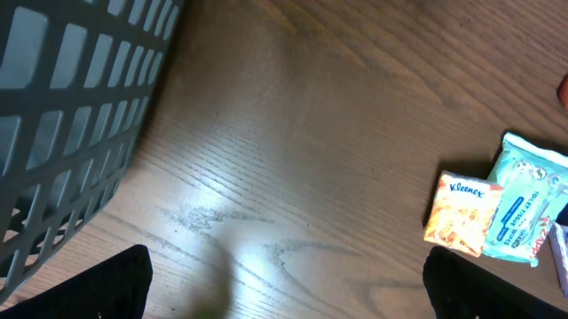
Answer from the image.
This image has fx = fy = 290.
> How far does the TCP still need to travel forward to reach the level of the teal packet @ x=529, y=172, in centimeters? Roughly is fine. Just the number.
17
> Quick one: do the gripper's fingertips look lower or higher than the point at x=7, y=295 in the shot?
higher
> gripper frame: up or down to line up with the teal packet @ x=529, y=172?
down
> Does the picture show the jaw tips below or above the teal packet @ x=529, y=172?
below
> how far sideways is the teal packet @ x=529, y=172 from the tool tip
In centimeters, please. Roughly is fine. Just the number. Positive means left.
-24
